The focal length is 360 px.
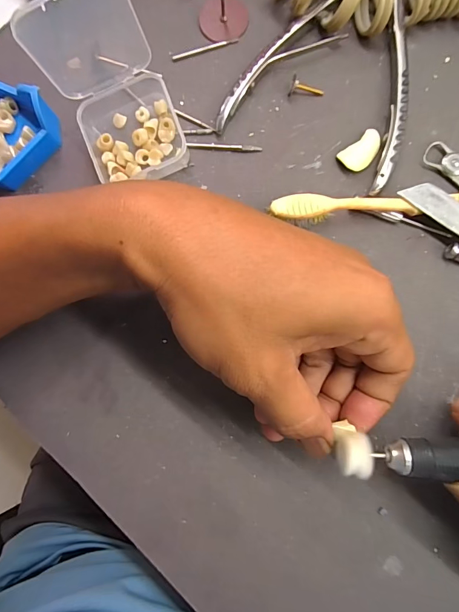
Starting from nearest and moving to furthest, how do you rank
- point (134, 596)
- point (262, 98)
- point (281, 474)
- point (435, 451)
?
point (435, 451) → point (281, 474) → point (262, 98) → point (134, 596)

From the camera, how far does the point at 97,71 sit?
22.9 cm

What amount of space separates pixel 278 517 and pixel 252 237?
0.519 feet

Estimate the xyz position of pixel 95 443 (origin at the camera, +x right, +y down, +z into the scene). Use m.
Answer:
(-0.079, 0.080, 0.214)

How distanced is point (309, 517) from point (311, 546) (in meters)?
0.014

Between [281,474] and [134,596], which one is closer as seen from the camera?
[281,474]

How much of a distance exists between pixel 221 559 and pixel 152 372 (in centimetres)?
10.9

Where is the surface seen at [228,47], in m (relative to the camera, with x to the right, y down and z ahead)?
(-0.001, -0.167, 0.231)

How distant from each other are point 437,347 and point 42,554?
0.429m

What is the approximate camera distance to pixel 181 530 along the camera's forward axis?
0.206 meters

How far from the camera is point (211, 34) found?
0.232 meters

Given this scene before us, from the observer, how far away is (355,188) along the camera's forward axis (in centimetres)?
21.7

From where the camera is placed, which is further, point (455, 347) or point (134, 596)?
point (134, 596)

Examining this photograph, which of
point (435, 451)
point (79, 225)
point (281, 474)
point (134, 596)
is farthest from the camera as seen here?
point (134, 596)

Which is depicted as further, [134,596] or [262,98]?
[134,596]

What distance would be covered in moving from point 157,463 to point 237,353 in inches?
4.44

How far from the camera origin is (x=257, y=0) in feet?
0.766

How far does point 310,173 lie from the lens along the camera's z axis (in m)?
0.217

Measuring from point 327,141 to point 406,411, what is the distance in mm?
163

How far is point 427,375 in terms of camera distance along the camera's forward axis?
0.670ft

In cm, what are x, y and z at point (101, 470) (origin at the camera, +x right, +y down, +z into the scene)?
(-7.5, 9.6, 21.3)

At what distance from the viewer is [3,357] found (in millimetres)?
222

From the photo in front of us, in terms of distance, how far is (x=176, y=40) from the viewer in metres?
0.233
